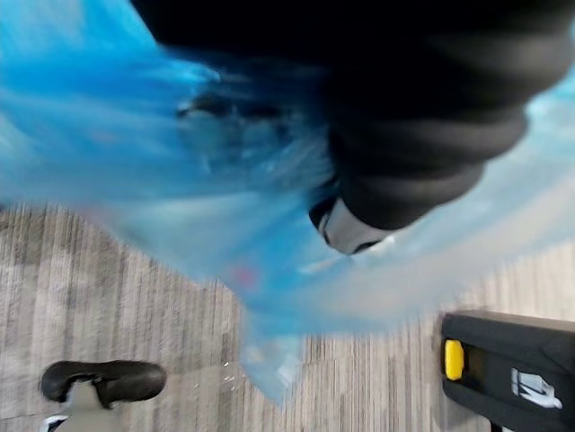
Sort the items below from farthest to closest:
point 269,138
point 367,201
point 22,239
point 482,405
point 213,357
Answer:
point 482,405 → point 213,357 → point 22,239 → point 269,138 → point 367,201

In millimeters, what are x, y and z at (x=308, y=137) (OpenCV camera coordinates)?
(4, -26, 82)

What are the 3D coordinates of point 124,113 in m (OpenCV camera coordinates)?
(-0.063, -0.041, 0.100)

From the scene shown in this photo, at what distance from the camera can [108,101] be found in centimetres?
9.9

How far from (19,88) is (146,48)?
50mm

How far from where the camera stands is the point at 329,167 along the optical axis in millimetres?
86

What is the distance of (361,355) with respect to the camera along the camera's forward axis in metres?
0.81

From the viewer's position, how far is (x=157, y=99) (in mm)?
95

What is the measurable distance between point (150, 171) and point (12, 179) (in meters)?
0.06

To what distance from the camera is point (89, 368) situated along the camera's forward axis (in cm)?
46.6

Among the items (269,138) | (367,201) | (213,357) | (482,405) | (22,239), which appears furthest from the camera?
(482,405)

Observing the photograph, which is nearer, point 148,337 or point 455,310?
point 148,337

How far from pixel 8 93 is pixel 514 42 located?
151 millimetres

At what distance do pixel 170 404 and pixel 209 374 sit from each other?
0.09 m

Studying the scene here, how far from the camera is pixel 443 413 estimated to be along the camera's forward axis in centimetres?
91.1

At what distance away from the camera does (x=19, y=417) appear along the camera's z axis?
43.0 centimetres

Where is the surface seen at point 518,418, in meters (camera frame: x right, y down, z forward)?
(0.568, 0.493, 0.676)

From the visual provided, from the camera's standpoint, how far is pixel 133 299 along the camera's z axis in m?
0.52

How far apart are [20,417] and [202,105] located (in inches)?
25.69

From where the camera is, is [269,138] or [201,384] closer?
[269,138]

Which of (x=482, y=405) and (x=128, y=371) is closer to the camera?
(x=128, y=371)

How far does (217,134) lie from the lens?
0.09 metres
